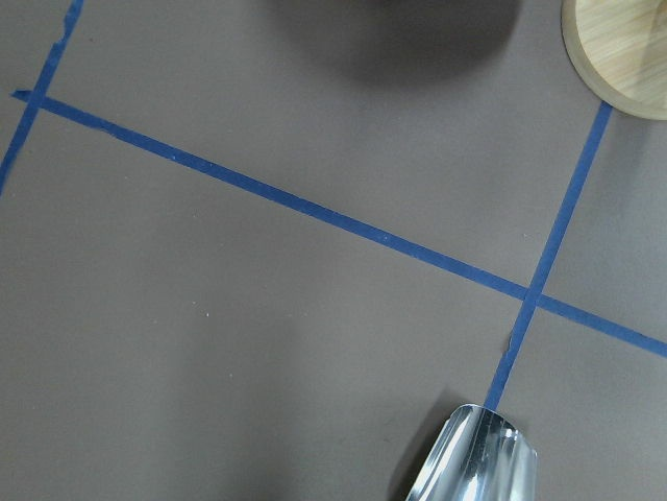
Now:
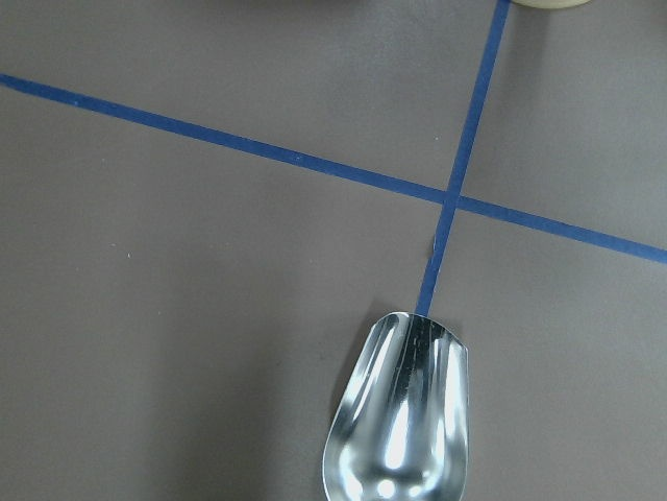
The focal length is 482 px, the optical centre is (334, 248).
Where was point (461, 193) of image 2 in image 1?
[543, 292]
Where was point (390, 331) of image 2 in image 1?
[462, 423]
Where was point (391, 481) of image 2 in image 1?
out of view
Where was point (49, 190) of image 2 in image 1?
[137, 240]
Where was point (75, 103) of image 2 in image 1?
[173, 158]
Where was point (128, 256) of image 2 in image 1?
[207, 315]
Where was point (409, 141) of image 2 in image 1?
[497, 234]
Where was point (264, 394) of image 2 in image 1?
[324, 469]
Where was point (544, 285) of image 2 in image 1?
[615, 393]
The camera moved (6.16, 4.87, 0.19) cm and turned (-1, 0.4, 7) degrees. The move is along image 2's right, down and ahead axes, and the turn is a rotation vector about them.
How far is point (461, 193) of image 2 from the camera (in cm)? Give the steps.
Match in image 1: (543, 292)
Lens distortion: small
Without the rotation = (543, 292) rotated by (1, -0.4, -7) degrees = (542, 258)
Shift in x = 542 - 461 = 81 px
Pixels from centre = 542 - 334 = 208 px
Depth = (focal length × move right - pixels from centre × move ahead) / shift = (482 × 6.16 - 208 × 0.19) / 81 = (2969.12 - 39.52) / 81 = 2929.6 / 81 = 36.2 cm
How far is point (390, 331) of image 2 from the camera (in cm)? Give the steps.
Match in image 1: (462, 423)
Lens distortion: small
Without the rotation = (462, 423) rotated by (1, -0.4, -7) degrees = (477, 397)
Shift in x = 477 - 390 = 87 px
Pixels from centre = 477 - 334 = 143 px
Depth = (focal length × move right - pixels from centre × move ahead) / shift = (482 × 6.16 - 143 × 0.19) / 87 = (2969.12 - 27.17) / 87 = 2941.95 / 87 = 33.8 cm
